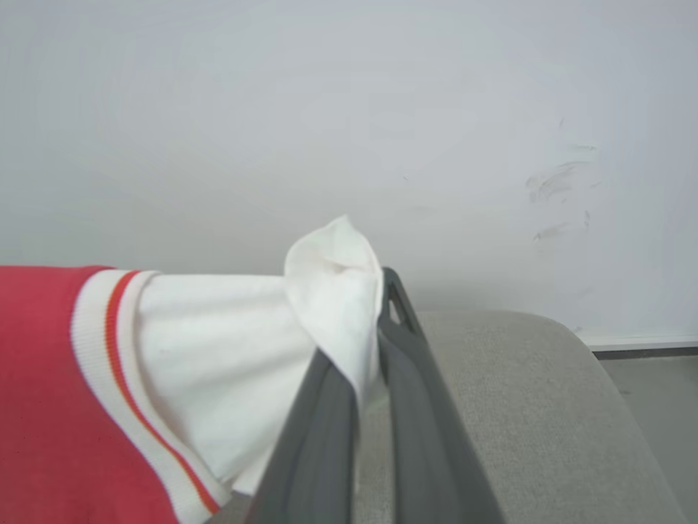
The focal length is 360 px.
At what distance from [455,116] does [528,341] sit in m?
0.288

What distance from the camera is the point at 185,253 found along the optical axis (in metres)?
0.575

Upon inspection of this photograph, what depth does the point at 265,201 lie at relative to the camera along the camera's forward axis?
0.509 m

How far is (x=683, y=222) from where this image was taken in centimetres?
51.2

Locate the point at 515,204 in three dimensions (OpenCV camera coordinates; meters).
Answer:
(0.242, -0.085, 0.501)

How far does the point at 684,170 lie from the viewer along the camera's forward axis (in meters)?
0.457

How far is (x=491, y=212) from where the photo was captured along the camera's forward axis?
0.513 m

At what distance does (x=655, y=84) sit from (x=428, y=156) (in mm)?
281

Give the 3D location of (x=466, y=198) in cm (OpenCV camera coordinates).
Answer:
(16.8, -9.2, 49.7)

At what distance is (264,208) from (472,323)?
0.329m

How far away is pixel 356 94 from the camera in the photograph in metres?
0.413

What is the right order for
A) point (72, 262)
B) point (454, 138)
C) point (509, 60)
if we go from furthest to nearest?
point (72, 262) > point (454, 138) > point (509, 60)

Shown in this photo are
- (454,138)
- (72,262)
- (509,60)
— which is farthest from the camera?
(72,262)

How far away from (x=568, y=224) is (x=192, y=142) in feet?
1.801

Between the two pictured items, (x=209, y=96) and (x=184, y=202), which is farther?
(x=184, y=202)

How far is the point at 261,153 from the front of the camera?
46.3cm

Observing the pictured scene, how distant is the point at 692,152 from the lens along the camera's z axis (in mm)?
440

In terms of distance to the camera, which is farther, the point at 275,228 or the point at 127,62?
the point at 275,228

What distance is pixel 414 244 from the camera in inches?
21.75

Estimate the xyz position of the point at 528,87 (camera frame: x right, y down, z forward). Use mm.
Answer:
(211, -206, 400)

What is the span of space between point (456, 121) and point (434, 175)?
0.249 feet

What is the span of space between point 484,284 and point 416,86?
1.159ft

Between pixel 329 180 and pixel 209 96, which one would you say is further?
pixel 329 180
